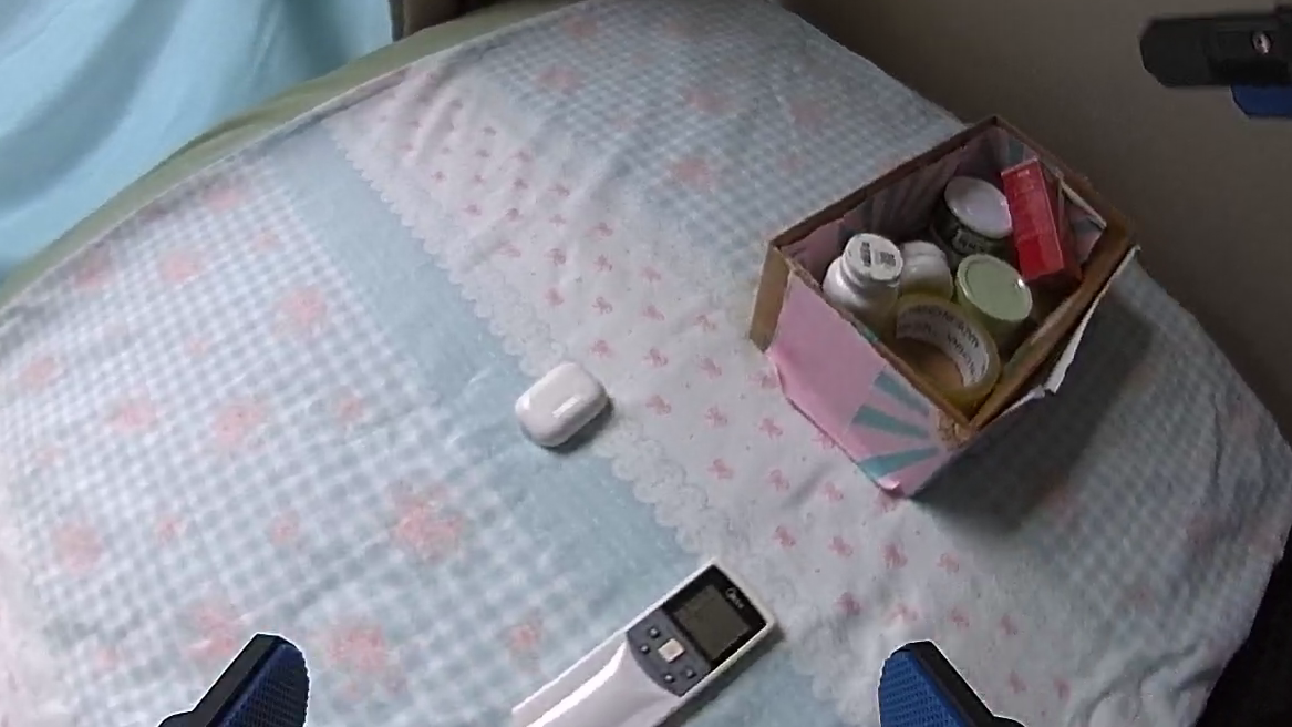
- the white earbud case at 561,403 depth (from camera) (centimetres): 45.3
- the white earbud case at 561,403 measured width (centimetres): 6.0
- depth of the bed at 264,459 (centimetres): 44.6
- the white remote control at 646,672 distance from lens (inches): 14.6
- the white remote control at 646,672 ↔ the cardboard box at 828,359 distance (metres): 0.222
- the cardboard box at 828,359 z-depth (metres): 0.414
